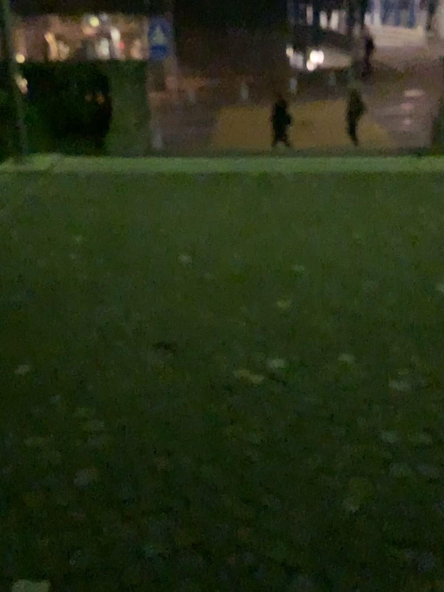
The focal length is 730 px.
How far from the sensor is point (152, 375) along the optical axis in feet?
10.6

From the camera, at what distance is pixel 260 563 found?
6.89ft

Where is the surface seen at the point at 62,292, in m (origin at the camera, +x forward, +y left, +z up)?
(4.23, 0.92, 0.02)

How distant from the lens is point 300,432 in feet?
9.04

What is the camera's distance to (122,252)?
4.94 meters

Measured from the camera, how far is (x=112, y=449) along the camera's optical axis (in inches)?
106

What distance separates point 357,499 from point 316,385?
79 centimetres

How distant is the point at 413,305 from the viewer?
389 cm

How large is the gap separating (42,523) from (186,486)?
47 centimetres

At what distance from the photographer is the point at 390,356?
3.34 meters

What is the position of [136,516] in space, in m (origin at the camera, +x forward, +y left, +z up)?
(2.32, 0.27, -0.70)

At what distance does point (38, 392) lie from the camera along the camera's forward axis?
122 inches

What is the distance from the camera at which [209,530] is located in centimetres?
224

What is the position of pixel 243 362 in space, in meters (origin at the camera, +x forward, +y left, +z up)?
(3.33, -0.10, -0.31)

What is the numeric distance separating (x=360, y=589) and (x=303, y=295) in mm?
2259
